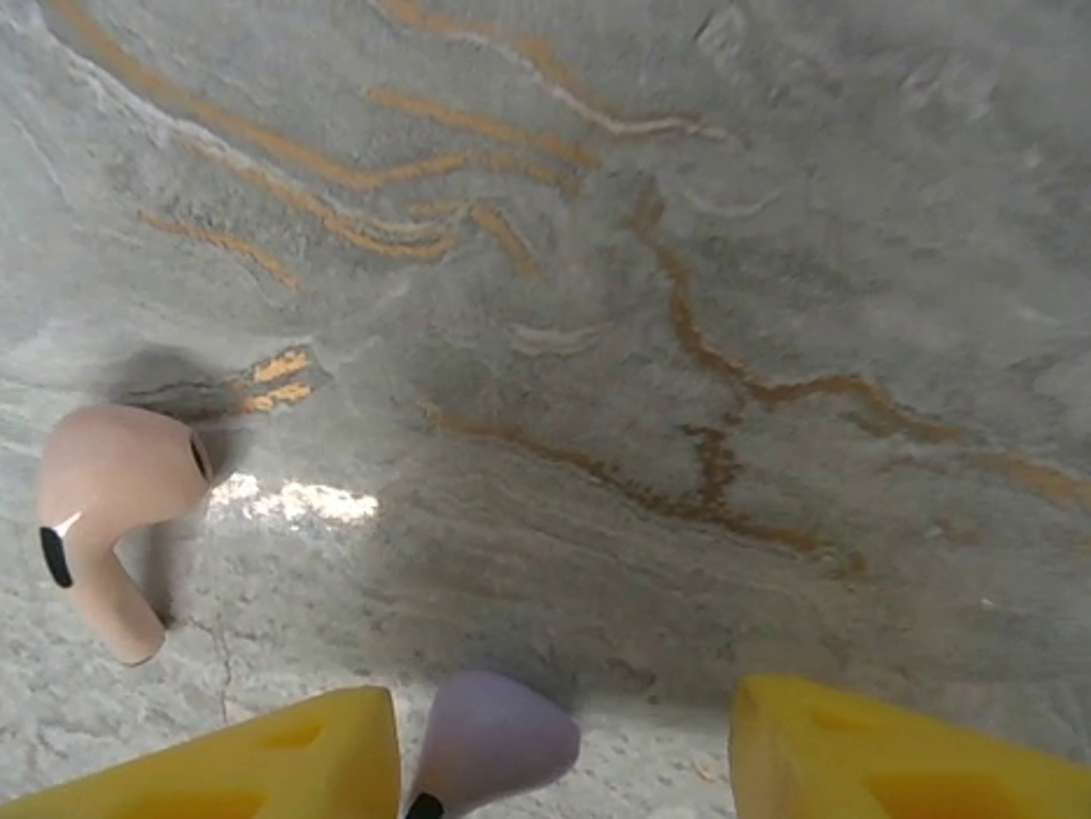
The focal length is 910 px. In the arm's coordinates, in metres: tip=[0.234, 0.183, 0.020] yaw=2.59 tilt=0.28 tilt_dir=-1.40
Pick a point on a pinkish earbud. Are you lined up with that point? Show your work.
Pinkish earbud: at (113, 500)
Spot straight below the gripper: (569, 707)
Offset right in the image ≈ -0.046 m
Offset up in the image ≈ 0.023 m
Image right, in the arm's axes = (cos(yaw), sin(yaw)) = (cos(2.59), sin(2.59)) = (-0.852, 0.524)
Image up, in the arm's axes = (-sin(yaw), cos(yaw)) = (-0.524, -0.852)
Move = offset right × image right + offset up × image up = -0.046 × (-0.852, 0.524) + 0.023 × (-0.524, -0.852) = (0.027, -0.044) m
Goal = tip + move = (0.234, 0.183) + (0.027, -0.044) = (0.261, 0.139) m
Distance to move = √(0.027² + (-0.044)²) = 0.052 m
Lined up (within 0.02 m)? 0.052 ≥ 0.02, so no
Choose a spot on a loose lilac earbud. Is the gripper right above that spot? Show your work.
Loose lilac earbud: at (479, 738)
Spot straight below the gripper: (569, 707)
Offset right in the image ≈ -0.008 m
Offset up in the image ≈ -0.002 m
Image right, in the arm's axes = (cos(yaw), sin(yaw)) = (cos(2.59), sin(2.59)) = (-0.852, 0.524)
Image up, in the arm's axes = (-sin(yaw), cos(yaw)) = (-0.524, -0.852)
Move = offset right × image right + offset up × image up = -0.008 × (-0.852, 0.524) + (-0.002) × (-0.524, -0.852) = (0.008, -0.002) m
Goal = tip + move = (0.234, 0.183) + (0.008, -0.002) = (0.242, 0.181) m
Distance to move = √(0.008² + (-0.002)²) = 0.008 m
Lined up (within 0.02 m)? 0.008 < 0.02, so yes
